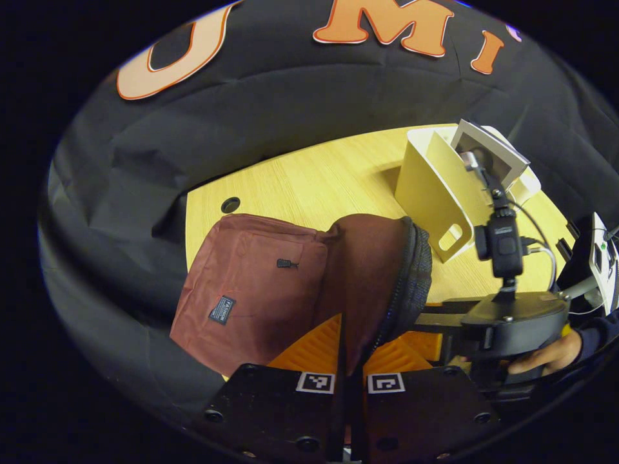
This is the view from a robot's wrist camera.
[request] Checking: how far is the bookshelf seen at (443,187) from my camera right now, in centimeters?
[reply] 27.8 cm
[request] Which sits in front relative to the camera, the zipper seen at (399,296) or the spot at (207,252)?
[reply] the zipper seen at (399,296)
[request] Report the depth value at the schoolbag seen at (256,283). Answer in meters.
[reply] 0.317 m
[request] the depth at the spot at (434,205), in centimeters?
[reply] 32.7 cm
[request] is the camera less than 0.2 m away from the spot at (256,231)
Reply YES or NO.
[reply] NO
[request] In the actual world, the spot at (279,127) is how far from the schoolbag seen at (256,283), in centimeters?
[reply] 43.6 cm
